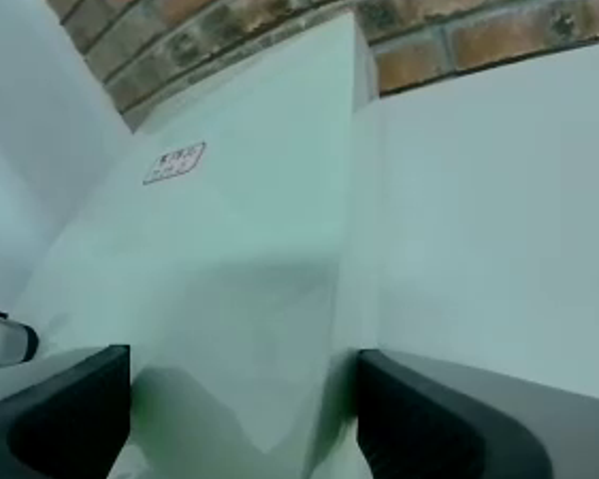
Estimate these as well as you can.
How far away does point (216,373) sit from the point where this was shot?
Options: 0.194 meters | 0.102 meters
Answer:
0.102 meters
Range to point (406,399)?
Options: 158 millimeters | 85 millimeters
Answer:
85 millimeters
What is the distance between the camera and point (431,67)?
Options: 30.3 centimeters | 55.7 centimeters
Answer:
30.3 centimeters
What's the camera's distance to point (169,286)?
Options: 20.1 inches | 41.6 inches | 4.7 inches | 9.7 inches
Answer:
4.7 inches
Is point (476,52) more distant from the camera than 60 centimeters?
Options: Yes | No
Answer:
No
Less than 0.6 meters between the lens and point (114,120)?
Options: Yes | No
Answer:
Yes
